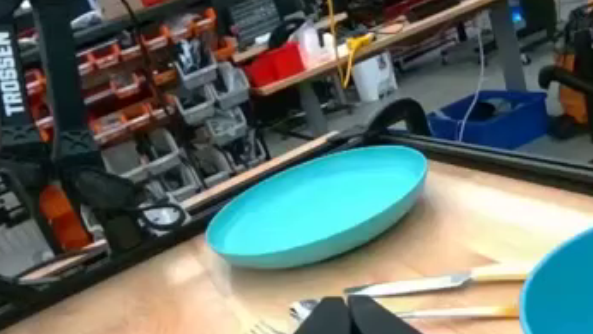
The difference in camera distance, point (371,17) minus point (581,50), is 58 centimetres.
In camera coordinates, point (376,228) has a depth of 51 centimetres.
The distance from the camera to point (293,62) is 245 centimetres.
In this image, the depth of point (587,324) is roughly 27 centimetres.
From point (443,228) to point (587,324) it is 24 centimetres.
Comparing point (443,228) with point (165,201), the object at greater depth is point (165,201).
As the crow flies, point (165,201) to point (293,62) is 175 centimetres.
